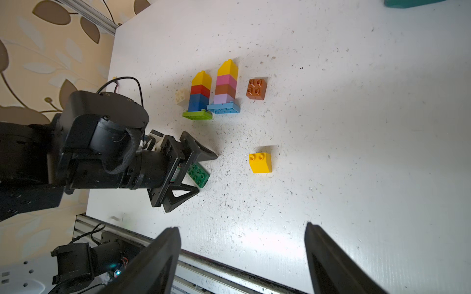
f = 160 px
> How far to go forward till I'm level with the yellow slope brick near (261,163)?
17.4 centimetres
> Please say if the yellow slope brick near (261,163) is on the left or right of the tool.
right
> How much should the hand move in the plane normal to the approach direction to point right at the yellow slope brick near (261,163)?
3.6 centimetres right, then 6.5 centimetres down
